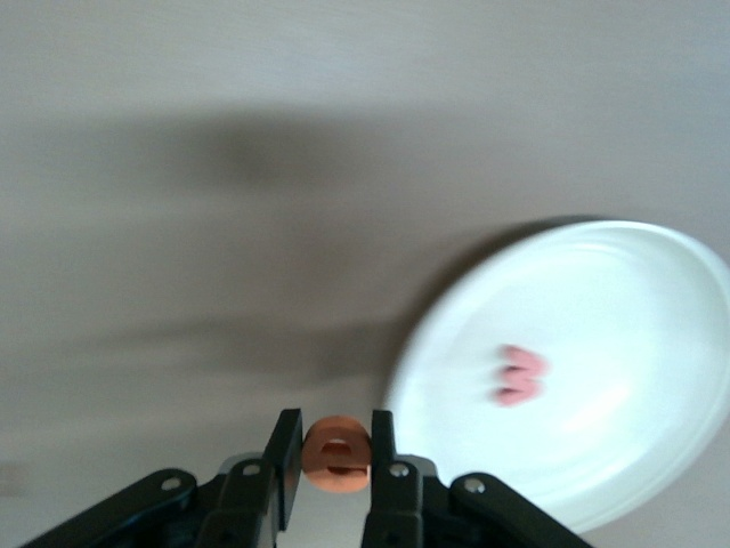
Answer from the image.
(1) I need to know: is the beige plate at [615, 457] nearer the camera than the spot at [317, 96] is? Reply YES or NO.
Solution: NO
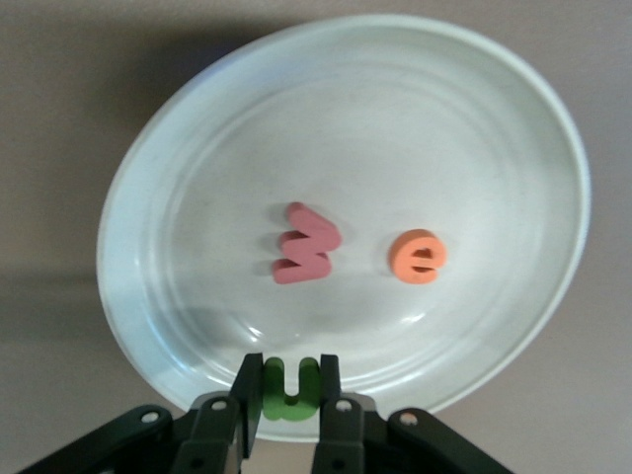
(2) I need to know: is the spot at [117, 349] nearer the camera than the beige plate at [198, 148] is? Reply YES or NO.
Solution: NO
